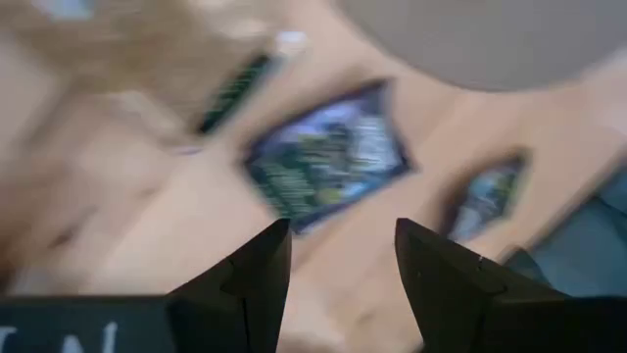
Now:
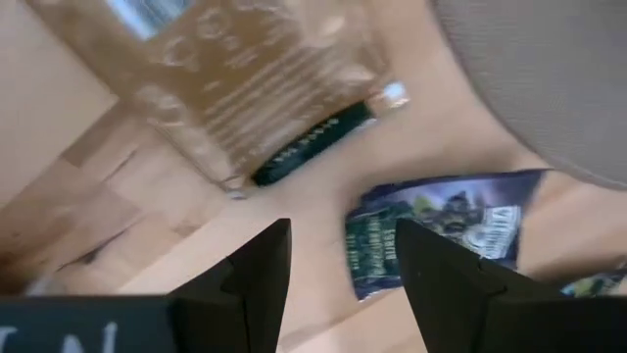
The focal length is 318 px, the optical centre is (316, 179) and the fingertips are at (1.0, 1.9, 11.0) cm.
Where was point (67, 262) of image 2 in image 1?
[48, 243]
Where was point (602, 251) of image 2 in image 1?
[501, 146]
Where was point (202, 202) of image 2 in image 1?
[157, 162]
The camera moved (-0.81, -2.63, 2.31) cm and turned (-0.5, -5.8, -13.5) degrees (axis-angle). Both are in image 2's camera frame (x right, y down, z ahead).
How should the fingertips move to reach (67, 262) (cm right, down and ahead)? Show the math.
In image 1: (48, 243)
Lens distortion: small
Without the rotation = (48, 243) rotated by (0.5, 5.8, 13.5) degrees = (92, 180)
Disparity in y = 180 - 262 = -82 px
Pixels from centre = 180 - 179 = 1 px
Depth = (focal length * move down - pixels from centre * move ahead) / disparity = (318 * (-2.63) - 1 * 2.31) / (-82) = (-836.34 - 2.31) / (-82) = -838.65 / (-82) = 10.2 cm
Right of the camera = (x - centre x) * depth / focal length = (67 - 316) * 10.2 / 318 = -8.0 cm
Down from the camera = (y - centre y) * depth / focal length = (262 - 179) * 10.2 / 318 = 2.7 cm
From the fingertips = (right, down, depth) - fingertips = (-8.0, 2.7, 10.2) - (1.0, 1.9, 11.0) = (-9.0, 0.8, -0.8) cm
If I closed now, would that point be between the fingertips? no
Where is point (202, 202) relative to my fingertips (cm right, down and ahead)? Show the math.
In image 1: (157, 162)
Lens distortion: small
Without the rotation = (157, 162) rotated by (0.5, 5.8, 13.5) degrees = (203, 129)
Disparity in y = 129 - 202 = -73 px
Pixels from centre = 129 - 179 = -50 px
Depth = (focal length * move down - pixels from centre * move ahead) / disparity = (318 * (-2.63) - (-50) * 2.31) / (-73) = (-836.34 - (-115.5)) / (-73) = -720.84 / (-73) = 9.9 cm
Right of the camera = (x - centre x) * depth / focal length = (202 - 316) * 9.9 / 318 = -3.5 cm
Down from the camera = (y - centre y) * depth / focal length = (202 - 179) * 9.9 / 318 = 0.7 cm
From the fingertips = (right, down, depth) - fingertips = (-3.5, 0.7, 9.9) - (1.0, 1.9, 11.0) = (-4.5, -1.2, -1.1) cm
If I closed now, would that point be between the fingertips? maybe
